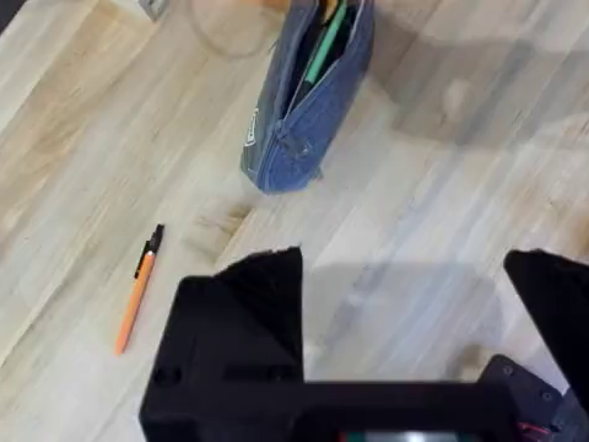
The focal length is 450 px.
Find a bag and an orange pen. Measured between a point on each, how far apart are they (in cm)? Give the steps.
Bag: at (309, 100), depth ≈ 41.0 cm
Orange pen: at (138, 289), depth ≈ 48.4 cm
Offset across the image ≈ 26.1 cm
Depth offset = 48.4 - 41.0 = 7.4 cm
Straight-line distance = √(offset across the image² + depth offset²) = √(26.1² + 7.4²) = 27.1 cm
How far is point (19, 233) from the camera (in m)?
0.52
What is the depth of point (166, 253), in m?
0.49
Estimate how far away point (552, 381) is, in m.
0.43
